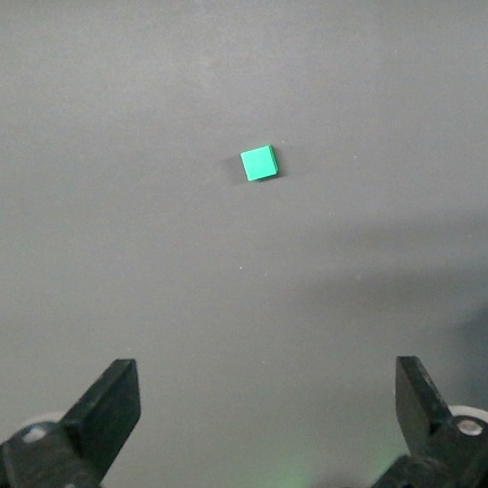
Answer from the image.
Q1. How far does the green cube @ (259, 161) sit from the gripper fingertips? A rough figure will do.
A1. I'd put it at 39 cm.

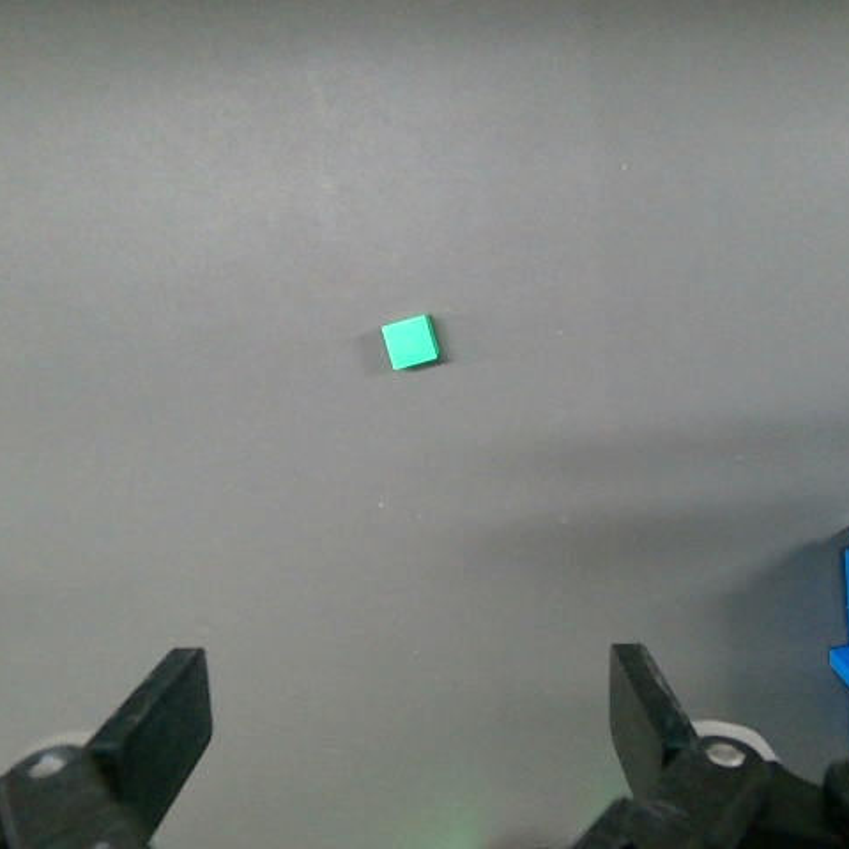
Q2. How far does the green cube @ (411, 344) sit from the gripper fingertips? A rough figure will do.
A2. I'd put it at 39 cm.

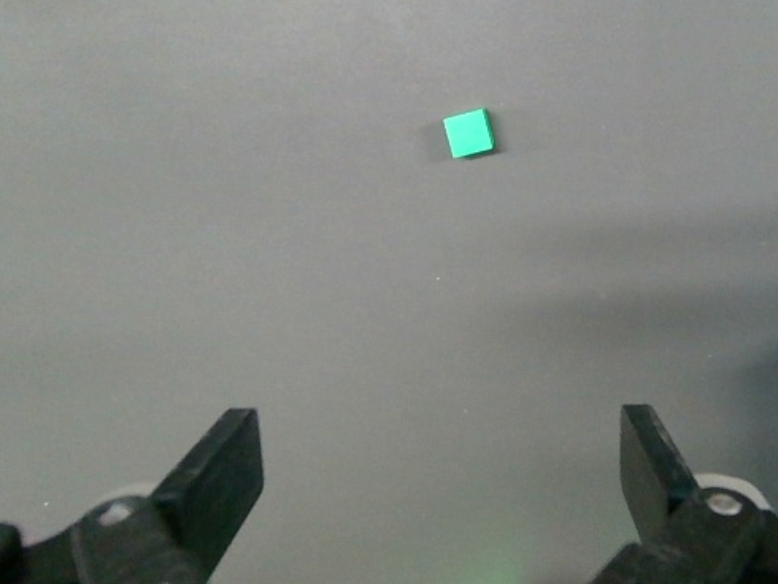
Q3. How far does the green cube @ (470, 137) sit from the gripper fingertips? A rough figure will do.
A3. I'd put it at 39 cm.

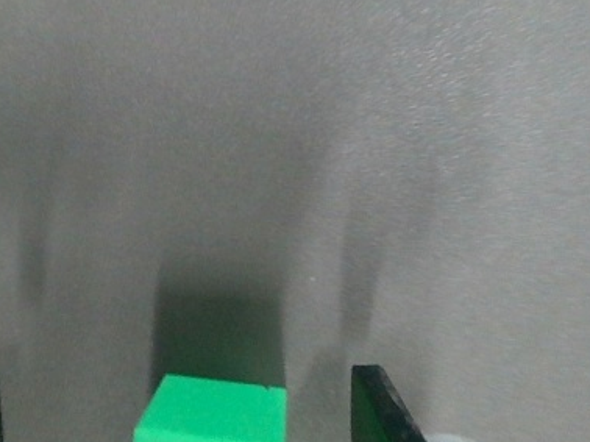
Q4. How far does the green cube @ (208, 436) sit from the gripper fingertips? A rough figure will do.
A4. I'd put it at 3 cm.

